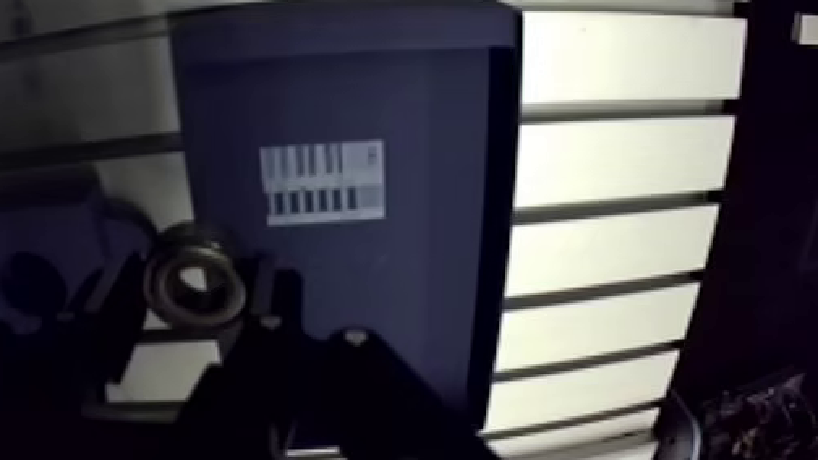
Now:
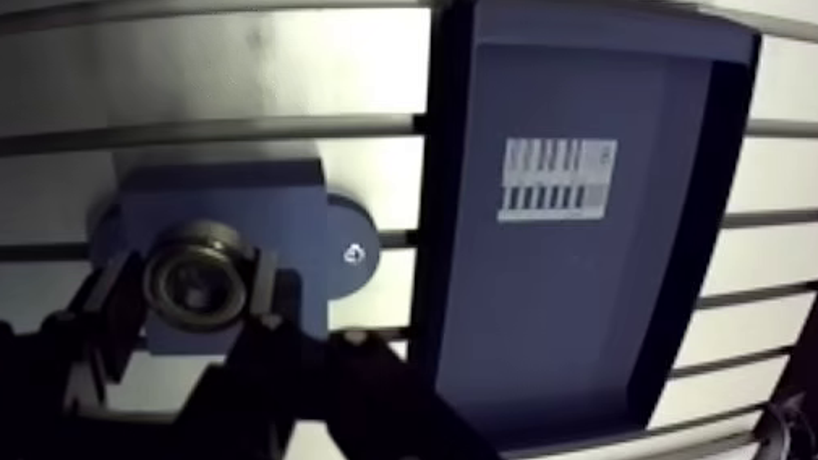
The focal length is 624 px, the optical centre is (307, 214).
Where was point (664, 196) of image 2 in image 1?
[457, 192]
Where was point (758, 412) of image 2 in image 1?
[653, 410]
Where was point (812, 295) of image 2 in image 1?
[695, 286]
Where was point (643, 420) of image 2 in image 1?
[480, 423]
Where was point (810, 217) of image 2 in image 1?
[673, 203]
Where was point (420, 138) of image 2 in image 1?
[180, 154]
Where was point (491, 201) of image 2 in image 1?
[258, 208]
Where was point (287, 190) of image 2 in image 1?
[56, 209]
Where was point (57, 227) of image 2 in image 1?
out of view
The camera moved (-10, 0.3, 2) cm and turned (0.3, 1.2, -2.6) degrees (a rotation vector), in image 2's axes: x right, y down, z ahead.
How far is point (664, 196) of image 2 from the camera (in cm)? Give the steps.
Same point in image 1: (457, 192)
Lens distortion: too large to triangulate
Depth ≈ 24.5 cm
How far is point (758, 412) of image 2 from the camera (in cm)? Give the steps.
Same point in image 1: (653, 410)
Lens distortion: too large to triangulate
Depth ≈ 33.3 cm
